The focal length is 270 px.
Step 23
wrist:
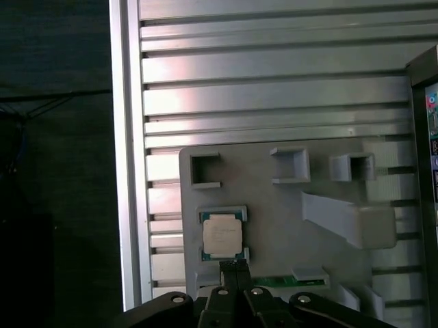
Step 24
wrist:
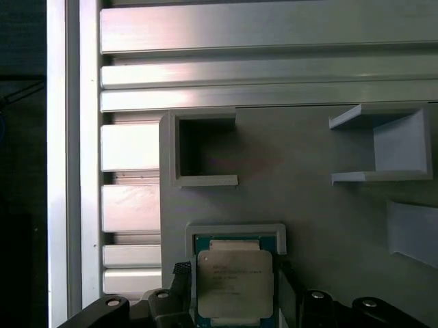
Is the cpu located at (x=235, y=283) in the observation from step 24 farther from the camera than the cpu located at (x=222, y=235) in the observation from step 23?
nope
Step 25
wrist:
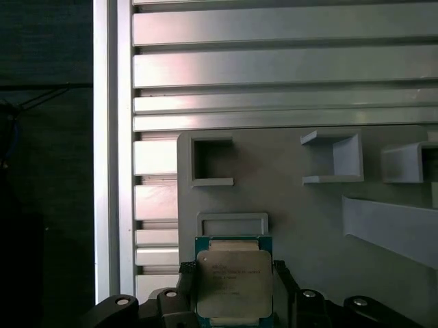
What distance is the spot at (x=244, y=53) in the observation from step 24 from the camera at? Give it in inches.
roughly 7.2 inches
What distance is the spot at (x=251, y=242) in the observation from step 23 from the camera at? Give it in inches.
roughly 12.5 inches
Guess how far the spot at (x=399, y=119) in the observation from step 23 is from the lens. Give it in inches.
roughly 12.8 inches
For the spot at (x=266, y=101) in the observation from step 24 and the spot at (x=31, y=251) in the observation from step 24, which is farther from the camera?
the spot at (x=31, y=251) in the observation from step 24
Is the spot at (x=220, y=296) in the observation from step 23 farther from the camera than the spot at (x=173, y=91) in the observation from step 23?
nope
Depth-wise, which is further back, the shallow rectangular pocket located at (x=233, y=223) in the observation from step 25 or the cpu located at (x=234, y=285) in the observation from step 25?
the shallow rectangular pocket
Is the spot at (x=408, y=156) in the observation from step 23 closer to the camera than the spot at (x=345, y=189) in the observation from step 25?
nope
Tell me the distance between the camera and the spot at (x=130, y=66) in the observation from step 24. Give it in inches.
roughly 7.2 inches
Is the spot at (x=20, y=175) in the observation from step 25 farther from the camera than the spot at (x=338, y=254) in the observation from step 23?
yep
